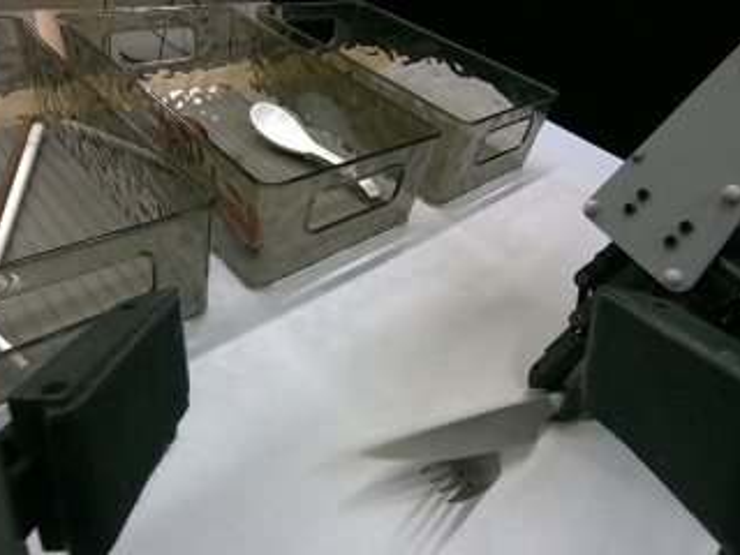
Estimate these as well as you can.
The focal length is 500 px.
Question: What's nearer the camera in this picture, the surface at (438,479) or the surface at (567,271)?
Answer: Comparing how far the surface at (438,479) and the surface at (567,271) are from the camera, the nearer is the surface at (438,479).

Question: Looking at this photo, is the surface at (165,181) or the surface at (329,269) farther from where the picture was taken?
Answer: Between the surface at (165,181) and the surface at (329,269), the one lying at greater depth is the surface at (329,269).

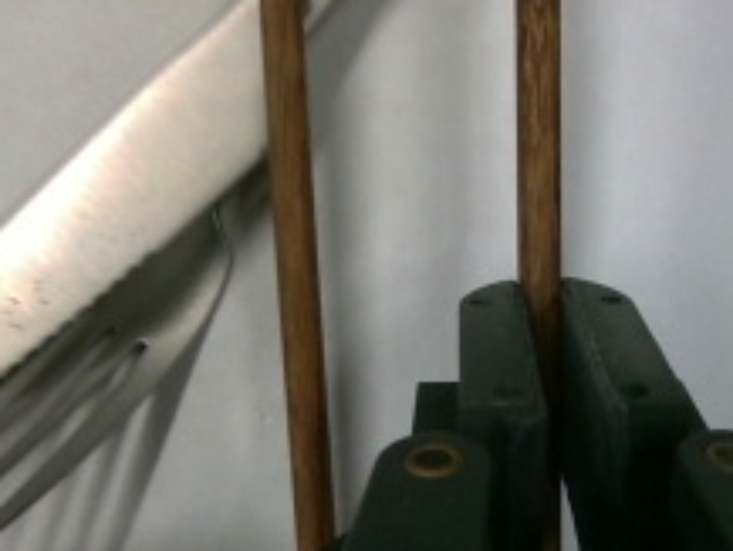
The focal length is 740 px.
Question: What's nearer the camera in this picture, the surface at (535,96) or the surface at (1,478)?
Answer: Comparing how far the surface at (535,96) and the surface at (1,478) are from the camera, the nearer is the surface at (535,96).

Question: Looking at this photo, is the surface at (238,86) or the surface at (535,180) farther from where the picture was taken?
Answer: Between the surface at (238,86) and the surface at (535,180), the one lying at greater depth is the surface at (238,86).

